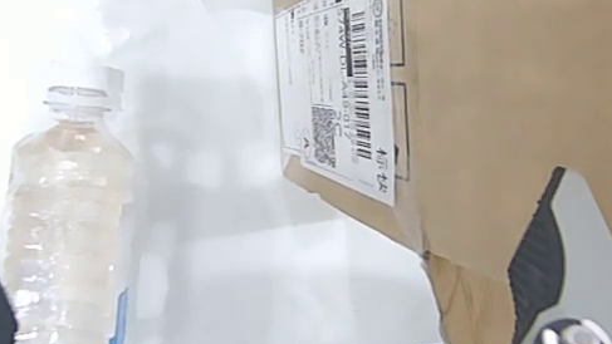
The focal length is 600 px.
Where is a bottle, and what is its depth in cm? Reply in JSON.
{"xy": [71, 245], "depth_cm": 29.3}
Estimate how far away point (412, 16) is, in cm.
17.5
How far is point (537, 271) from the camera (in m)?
0.11
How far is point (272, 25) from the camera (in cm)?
33.7
